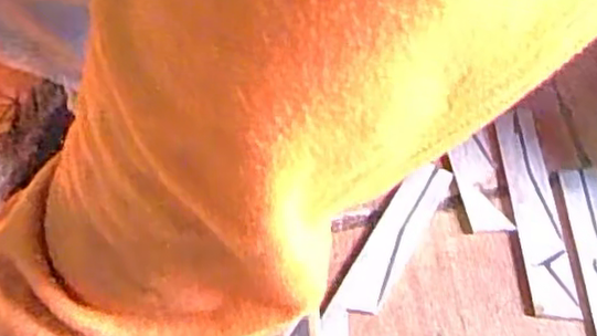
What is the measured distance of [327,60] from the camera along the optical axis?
0.117 metres

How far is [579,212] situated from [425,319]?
0.109 meters

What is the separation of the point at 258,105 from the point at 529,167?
321 millimetres

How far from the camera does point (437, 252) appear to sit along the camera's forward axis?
1.322 ft

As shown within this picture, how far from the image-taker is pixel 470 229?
1.331 feet

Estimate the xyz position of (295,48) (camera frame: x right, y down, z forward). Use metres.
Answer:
(0.000, -0.019, 0.116)

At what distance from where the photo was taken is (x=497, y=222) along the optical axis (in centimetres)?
40.4

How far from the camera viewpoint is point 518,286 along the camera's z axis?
38.6cm

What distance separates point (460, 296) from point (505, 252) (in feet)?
0.119

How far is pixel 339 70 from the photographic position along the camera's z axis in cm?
11.9

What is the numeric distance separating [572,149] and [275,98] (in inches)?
13.34

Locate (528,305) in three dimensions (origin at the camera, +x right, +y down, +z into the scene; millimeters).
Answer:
(124, 74, 380)

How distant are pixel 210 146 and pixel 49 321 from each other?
0.118 meters

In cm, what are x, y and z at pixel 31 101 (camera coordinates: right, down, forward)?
(-14.6, -3.8, 44.7)

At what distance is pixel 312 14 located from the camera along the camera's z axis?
0.361 feet

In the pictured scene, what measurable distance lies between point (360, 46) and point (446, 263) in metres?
0.302

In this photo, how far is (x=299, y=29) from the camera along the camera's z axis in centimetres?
11.3

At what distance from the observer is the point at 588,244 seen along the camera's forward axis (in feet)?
1.273
